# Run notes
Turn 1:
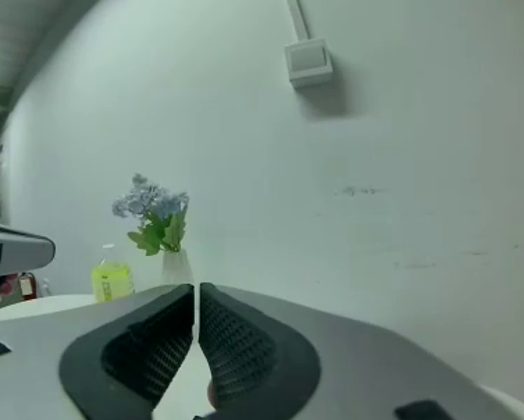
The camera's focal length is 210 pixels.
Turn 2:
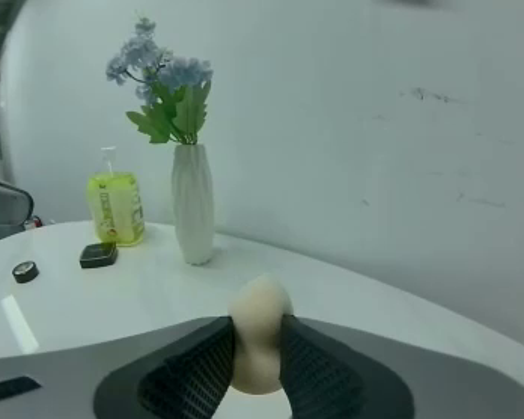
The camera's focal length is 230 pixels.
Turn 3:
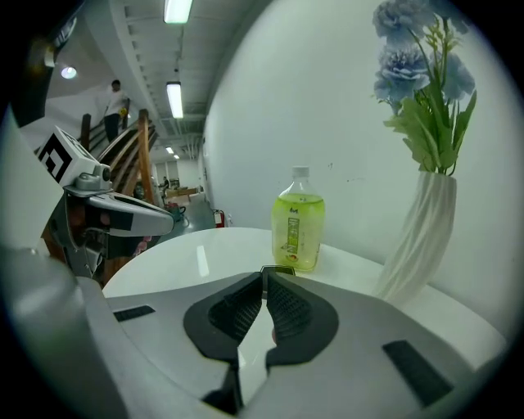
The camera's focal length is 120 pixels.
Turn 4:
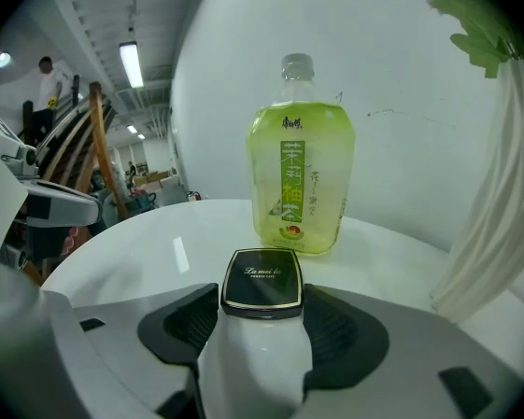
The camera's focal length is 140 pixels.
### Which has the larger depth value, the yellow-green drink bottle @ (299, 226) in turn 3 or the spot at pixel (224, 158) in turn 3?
spot at pixel (224, 158) in turn 3

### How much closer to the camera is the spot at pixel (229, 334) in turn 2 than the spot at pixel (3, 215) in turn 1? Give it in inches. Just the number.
54.7

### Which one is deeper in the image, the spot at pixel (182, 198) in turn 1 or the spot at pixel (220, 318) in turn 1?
spot at pixel (182, 198) in turn 1

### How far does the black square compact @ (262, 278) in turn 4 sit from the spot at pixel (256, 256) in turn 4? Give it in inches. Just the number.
1.1

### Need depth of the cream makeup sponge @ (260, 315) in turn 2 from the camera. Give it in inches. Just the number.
4.2

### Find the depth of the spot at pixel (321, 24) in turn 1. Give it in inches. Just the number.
15.3

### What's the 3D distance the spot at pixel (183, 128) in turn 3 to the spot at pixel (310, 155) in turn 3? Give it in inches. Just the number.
158.1

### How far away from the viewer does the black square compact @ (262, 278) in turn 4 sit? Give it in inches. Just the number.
4.5

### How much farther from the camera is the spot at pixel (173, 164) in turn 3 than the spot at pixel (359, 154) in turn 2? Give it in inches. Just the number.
122.8

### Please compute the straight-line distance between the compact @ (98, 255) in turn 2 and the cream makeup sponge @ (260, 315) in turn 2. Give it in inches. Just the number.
16.1

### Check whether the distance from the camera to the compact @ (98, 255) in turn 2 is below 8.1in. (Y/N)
N

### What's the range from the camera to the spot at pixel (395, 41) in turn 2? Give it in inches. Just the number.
11.2

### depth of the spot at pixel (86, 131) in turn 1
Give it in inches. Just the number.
26.0

